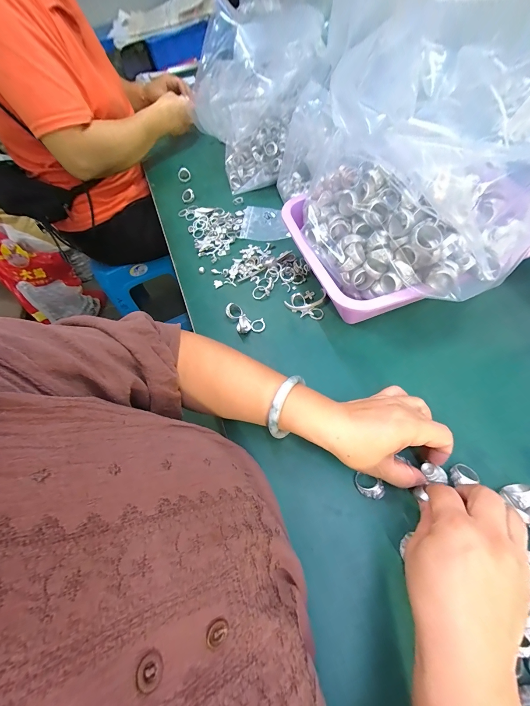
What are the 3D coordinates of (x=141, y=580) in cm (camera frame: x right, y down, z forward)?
(-6.5, 11.9, 14.3)

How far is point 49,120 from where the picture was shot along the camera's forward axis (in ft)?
1.556

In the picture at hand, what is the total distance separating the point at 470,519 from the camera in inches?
7.68

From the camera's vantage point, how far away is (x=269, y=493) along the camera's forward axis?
0.271 m

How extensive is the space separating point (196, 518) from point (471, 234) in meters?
0.368

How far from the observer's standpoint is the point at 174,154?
2.146 feet

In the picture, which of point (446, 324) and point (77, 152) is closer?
point (446, 324)

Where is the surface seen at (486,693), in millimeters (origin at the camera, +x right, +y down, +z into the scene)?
(124, 191, 153)

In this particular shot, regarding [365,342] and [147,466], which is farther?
[365,342]

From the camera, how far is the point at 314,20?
517 mm

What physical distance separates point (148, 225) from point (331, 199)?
602 mm

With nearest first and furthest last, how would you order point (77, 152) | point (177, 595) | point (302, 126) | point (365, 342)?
1. point (177, 595)
2. point (365, 342)
3. point (302, 126)
4. point (77, 152)

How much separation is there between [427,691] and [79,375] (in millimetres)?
291

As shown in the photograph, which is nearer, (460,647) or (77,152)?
(460,647)

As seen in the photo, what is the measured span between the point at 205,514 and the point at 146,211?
80.1 cm

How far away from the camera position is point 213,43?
0.432 metres

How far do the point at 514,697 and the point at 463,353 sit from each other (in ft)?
1.001

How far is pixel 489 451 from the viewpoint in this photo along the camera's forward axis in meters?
0.290

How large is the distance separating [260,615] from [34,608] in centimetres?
11.8

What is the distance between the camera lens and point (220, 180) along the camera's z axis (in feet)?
1.854

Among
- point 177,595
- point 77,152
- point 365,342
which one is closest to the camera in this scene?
point 177,595

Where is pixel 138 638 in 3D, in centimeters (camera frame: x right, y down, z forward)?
(-6.2, 14.0, 13.4)

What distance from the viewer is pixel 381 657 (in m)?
0.222
